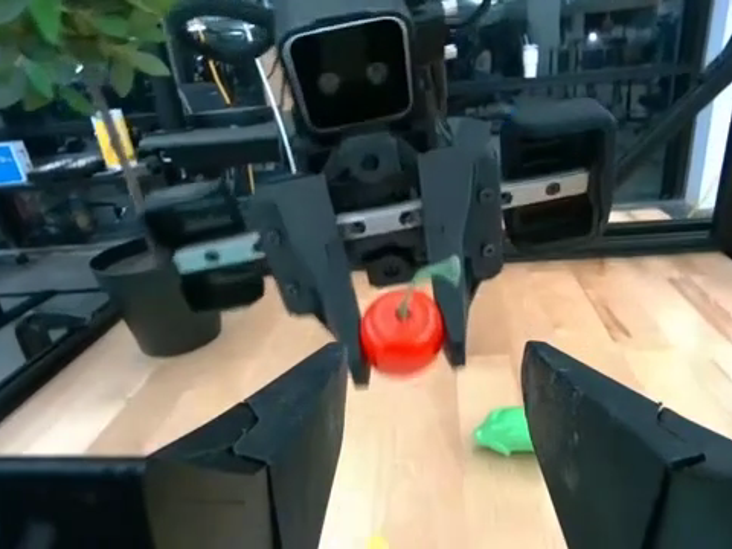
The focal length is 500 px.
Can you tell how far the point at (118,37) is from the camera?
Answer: That's 396 mm.
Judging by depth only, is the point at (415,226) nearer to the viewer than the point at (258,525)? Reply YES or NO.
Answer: NO
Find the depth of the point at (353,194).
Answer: I'd say 202 mm.
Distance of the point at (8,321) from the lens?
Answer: Approximately 2795 mm.
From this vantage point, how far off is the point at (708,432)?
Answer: 63 mm or so.
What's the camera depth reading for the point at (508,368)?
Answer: Approximately 420 mm.
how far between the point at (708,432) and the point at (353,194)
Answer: roughly 157 mm
